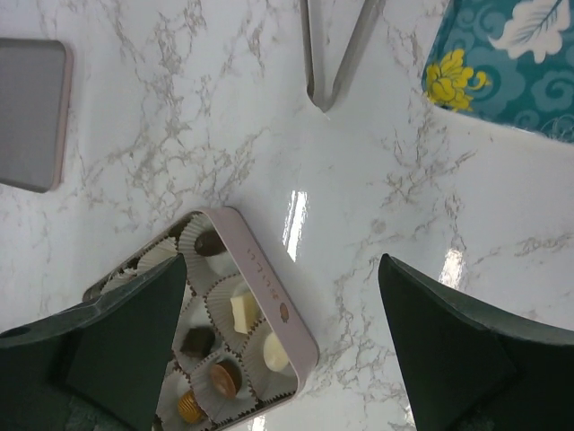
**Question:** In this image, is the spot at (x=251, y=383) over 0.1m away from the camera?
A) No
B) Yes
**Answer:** B

